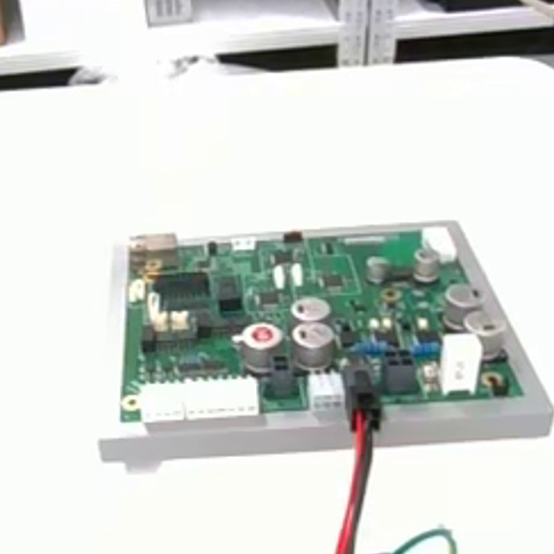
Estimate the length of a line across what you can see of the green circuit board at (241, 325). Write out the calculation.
True span ≈ 15.8 cm
Opposite edges: (125, 329), (443, 319)
Apparent span = √((443 - 125)² + (329 - 319)²) = 318 px
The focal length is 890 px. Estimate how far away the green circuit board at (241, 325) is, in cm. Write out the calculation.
Distance = focal length × true span / apparent span = 890 × 15.8 / 318 = 44.2 cm
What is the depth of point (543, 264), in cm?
73.3
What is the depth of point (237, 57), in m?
2.540
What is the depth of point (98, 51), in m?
2.550
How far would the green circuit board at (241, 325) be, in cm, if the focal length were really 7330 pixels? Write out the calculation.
Distance = focal length × true span / apparent span = 7330 × 15.8 / 318 = 364.2 cm
